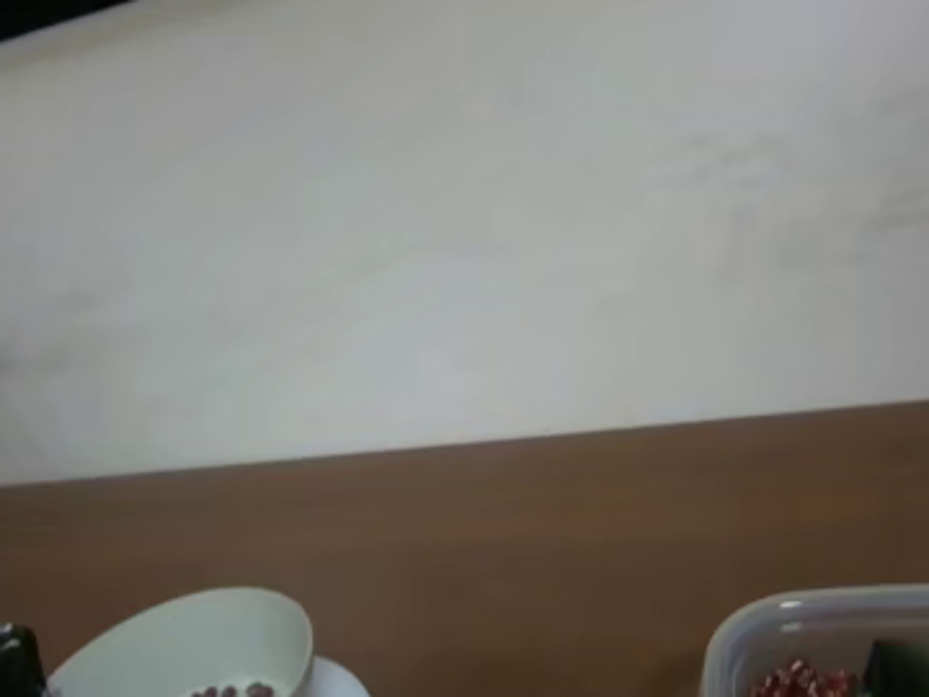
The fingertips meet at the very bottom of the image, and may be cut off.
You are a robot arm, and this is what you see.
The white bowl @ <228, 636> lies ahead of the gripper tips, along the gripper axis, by 23 centimeters.
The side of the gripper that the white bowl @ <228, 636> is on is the left.
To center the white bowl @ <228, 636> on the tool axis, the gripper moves 11 centimeters to the left and 20 centimeters down.
